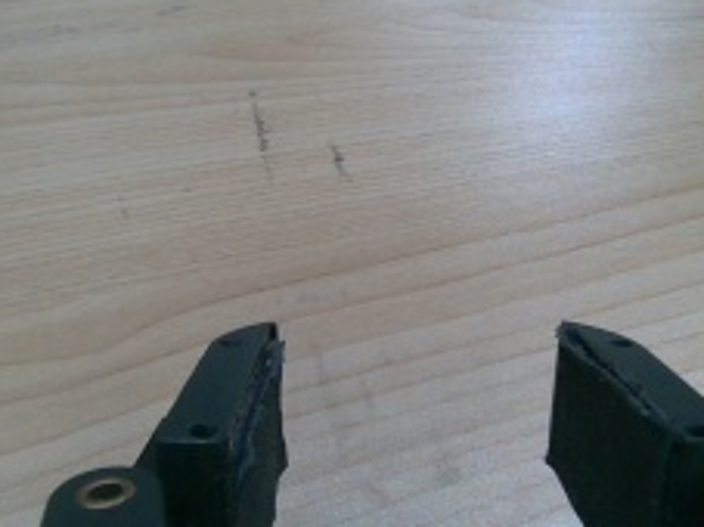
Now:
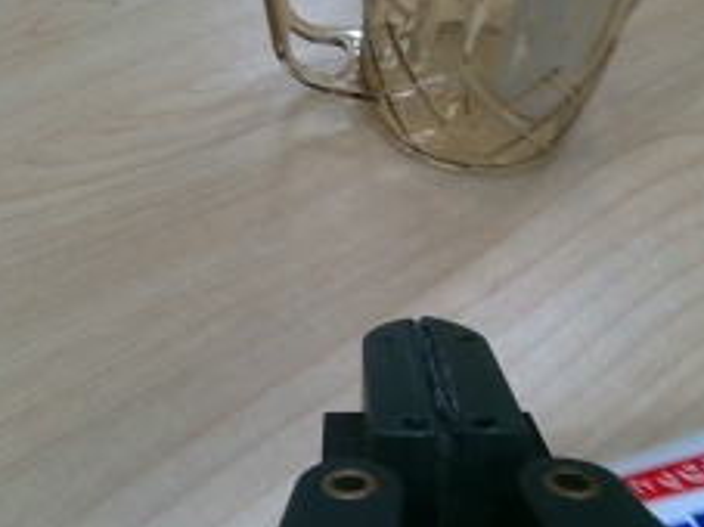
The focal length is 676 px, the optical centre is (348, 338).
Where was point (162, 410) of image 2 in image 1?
[647, 170]
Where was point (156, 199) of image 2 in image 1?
[641, 43]
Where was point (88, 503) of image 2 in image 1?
[587, 210]
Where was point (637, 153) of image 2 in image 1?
out of view
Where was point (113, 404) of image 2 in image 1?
[607, 156]
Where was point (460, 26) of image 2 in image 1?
out of view
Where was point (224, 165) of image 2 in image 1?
[697, 33]
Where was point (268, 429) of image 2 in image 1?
out of view
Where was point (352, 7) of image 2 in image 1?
out of view
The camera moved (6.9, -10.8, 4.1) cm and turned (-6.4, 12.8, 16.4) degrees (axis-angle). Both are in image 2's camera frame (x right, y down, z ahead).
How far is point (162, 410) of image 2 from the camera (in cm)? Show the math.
Match in image 1: (647, 170)
Lens distortion: small
Without the rotation = (647, 170) rotated by (6.4, -12.8, -16.4) degrees = (423, 45)
Disparity in y = 45 − 410 = -365 px
Pixels from centre = 45 − 338 = -293 px
Depth = (focal length × move down − pixels from centre × move ahead) / disparity = (676 × (-10.8) − (-293) × 4.1) / (-365) = (-7300.8 − (-1201.3)) / (-365) = -6099.5 / (-365) = 16.7 cm
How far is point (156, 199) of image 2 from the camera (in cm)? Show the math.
Match in image 1: (641, 43)
Lens distortion: small
Without the rotation = (641, 43) rotated by (6.4, -12.8, -16.4) degrees = (385, -83)
Disparity in y = -83 − 199 = -282 px
Pixels from centre = -83 − 338 = -421 px
Depth = (focal length × move down − pixels from centre × move ahead) / disparity = (676 × (-10.8) − (-421) × 4.1) / (-282) = (-7300.8 − (-1726.1)) / (-282) = -5574.7 / (-282) = 19.8 cm
